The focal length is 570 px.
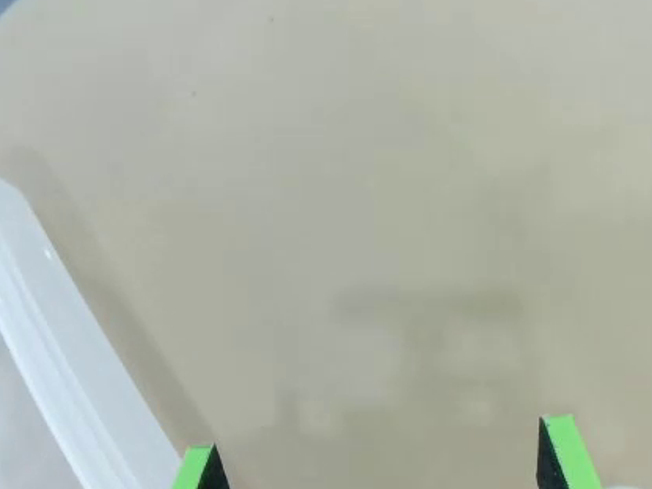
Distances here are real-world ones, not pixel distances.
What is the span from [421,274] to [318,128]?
0.089 meters

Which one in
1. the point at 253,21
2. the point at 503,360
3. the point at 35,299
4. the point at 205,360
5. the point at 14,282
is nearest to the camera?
the point at 14,282

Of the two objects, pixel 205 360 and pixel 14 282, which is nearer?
pixel 14 282

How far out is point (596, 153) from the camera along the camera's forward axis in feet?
0.832

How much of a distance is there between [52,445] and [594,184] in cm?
31.2

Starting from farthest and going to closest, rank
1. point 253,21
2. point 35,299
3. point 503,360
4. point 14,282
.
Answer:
point 253,21, point 503,360, point 35,299, point 14,282

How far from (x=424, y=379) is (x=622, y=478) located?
10.8 cm

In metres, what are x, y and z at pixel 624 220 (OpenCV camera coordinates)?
(0.142, -0.013, 0.246)

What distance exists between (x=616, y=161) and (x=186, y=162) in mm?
217

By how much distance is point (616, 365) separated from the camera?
235mm

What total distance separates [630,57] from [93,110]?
0.298 meters

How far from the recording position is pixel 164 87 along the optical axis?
0.301m

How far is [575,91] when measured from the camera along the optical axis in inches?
10.26

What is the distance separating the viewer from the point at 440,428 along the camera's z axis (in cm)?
24.4

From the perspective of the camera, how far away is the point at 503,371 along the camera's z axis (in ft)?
0.801

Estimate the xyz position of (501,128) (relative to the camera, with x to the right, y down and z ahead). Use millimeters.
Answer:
(85, -57, 264)

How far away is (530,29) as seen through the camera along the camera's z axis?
0.270 meters

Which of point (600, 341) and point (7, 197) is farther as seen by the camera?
point (7, 197)

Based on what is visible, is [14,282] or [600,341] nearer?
[14,282]

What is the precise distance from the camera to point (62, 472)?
271mm

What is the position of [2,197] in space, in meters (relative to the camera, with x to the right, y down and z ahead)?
(-0.170, -0.027, 0.267)

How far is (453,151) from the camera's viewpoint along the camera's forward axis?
0.266 metres

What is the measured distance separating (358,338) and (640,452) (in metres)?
0.145
